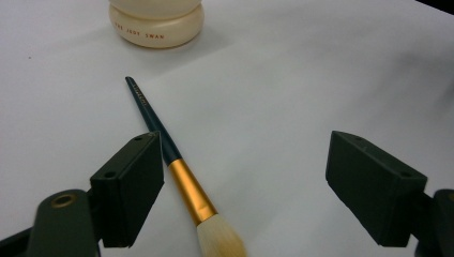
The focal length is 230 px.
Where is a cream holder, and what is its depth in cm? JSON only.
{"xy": [150, 31], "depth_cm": 22.8}
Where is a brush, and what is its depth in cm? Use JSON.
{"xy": [220, 240], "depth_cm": 13.1}
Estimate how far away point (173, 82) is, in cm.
22.3
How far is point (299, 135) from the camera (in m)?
0.203
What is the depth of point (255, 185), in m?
0.168
